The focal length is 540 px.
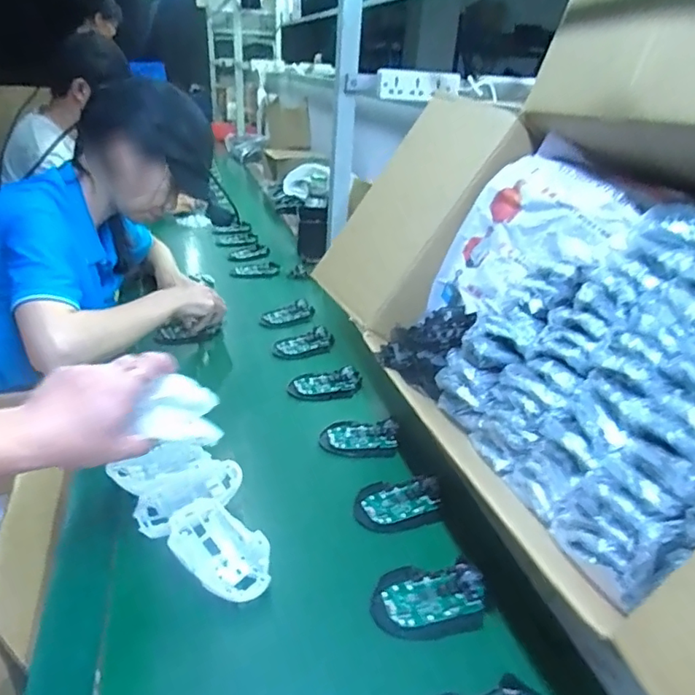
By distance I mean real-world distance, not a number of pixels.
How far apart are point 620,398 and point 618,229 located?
0.24 meters

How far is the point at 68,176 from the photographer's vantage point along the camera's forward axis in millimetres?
853

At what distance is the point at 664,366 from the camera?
0.44 meters

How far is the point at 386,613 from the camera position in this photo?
489 millimetres

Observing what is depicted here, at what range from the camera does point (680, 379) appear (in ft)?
1.40

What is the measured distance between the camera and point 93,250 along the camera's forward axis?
34.83 inches

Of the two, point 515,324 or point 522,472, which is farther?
point 515,324

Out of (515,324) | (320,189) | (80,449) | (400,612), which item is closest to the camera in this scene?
(80,449)

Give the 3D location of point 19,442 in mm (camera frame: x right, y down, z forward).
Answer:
(-257, 74, 414)

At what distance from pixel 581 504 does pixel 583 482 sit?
0.02 metres

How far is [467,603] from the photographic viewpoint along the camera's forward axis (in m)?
0.50

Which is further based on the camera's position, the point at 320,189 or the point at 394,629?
the point at 320,189

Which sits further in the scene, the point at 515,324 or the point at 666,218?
the point at 515,324

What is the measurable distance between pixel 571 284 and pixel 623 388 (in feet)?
0.49

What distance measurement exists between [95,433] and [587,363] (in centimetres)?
44.7

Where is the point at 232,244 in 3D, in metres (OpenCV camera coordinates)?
(-0.310, -0.276, 1.439)

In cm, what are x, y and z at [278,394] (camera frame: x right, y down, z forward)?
(-10.4, 7.1, 80.4)

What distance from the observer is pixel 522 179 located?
0.69m

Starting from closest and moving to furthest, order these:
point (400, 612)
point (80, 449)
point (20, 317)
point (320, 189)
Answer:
point (80, 449) < point (400, 612) < point (20, 317) < point (320, 189)

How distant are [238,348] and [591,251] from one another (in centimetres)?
59.0

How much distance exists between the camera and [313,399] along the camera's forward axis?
0.80 meters

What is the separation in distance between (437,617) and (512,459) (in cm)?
16.7

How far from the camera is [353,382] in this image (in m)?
0.84
